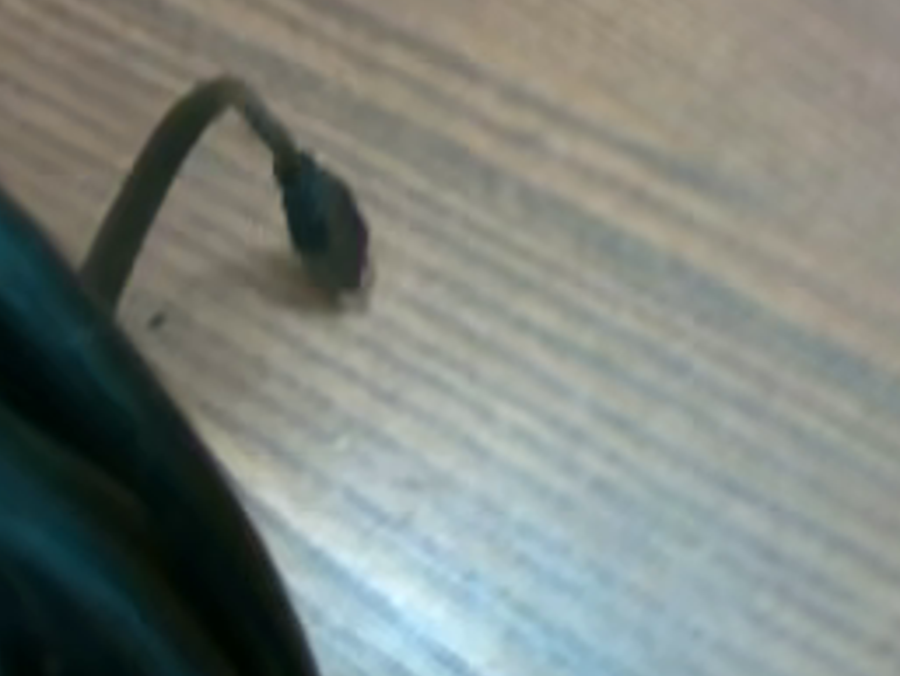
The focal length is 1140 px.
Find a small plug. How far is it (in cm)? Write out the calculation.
Location: (316, 194)
Opposite edges: (309, 155), (343, 291)
Apparent size = √((343 − 309)² + (291 − 155)²) = 140 px
Physical size ≈ 3.2 cm
Distance from the camera = focal length × physical size ÷ apparent size = 1140 × 3.2 ÷ 140 = 26.1 cm
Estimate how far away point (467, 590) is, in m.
0.233
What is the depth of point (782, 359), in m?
0.258
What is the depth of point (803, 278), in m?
0.264
